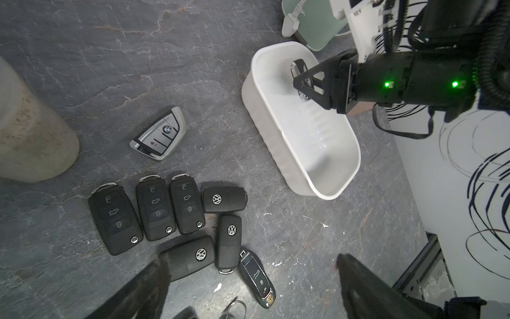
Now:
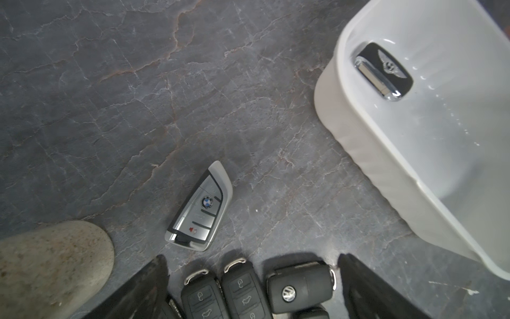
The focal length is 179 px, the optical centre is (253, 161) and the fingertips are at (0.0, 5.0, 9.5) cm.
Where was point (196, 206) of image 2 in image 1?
[159, 129]
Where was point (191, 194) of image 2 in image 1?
[155, 122]
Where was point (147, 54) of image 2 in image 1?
[135, 25]
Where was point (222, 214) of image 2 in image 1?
[177, 141]
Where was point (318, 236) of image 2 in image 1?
[240, 174]
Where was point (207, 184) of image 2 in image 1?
[169, 118]
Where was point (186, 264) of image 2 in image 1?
[141, 172]
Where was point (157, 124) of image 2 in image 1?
[135, 71]
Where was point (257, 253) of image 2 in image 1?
[197, 176]
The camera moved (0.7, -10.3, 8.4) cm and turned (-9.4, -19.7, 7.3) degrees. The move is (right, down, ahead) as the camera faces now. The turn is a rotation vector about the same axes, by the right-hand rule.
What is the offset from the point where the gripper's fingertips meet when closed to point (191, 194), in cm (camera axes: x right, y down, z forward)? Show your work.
Match in image 1: (155, 122)
Lens distortion: small
Without the rotation = (155, 122) rotated by (9.4, 19.7, -7.3) degrees = (217, 105)
Shift in y = 105 - 194 = -89 px
Pixels from centre = 105 - 161 = -56 px
Depth = (focal length * move down - pixels from centre * move ahead) / shift = (179 * (-10.3) - (-56) * 8.4) / (-89) = (-1843.7 - (-470.4)) / (-89) = -1373.3 / (-89) = 15.4 cm
Right of the camera = (x - centre x) * depth / focal length = (191 - 253) * 15.4 / 179 = -5.3 cm
Down from the camera = (y - centre y) * depth / focal length = (194 - 161) * 15.4 / 179 = 2.8 cm
From the fingertips = (right, down, depth) - fingertips = (-5.3, 2.8, 15.4) - (0.0, 5.0, 9.5) = (-5.3, -2.2, 5.9) cm
If I closed now, would that point be between the fingertips? no
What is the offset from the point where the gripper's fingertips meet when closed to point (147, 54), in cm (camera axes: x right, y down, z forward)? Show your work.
Match in image 1: (135, 25)
Lens distortion: small, but non-square pixels can throw off triangulation
Depth ~ 18.0 cm
Right of the camera ~ -10.7 cm
Down from the camera ~ -10.1 cm
From the fingertips = (right, down, depth) - fingertips = (-10.7, -10.1, 18.0) - (0.0, 5.0, 9.5) = (-10.7, -15.1, 8.5) cm
If I closed now, would that point be between the fingertips? no
